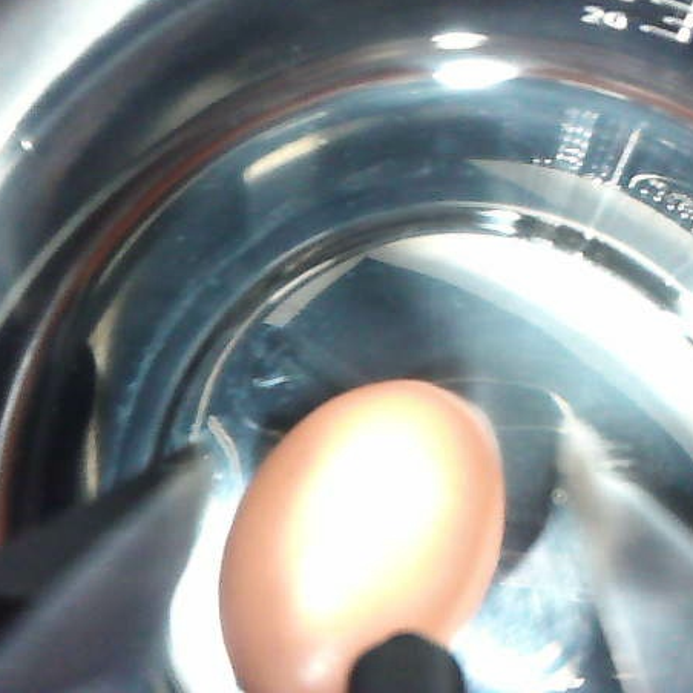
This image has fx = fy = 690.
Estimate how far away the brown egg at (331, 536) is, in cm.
10.6
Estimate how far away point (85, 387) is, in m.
0.14
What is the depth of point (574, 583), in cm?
15.3
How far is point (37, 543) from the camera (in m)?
0.09
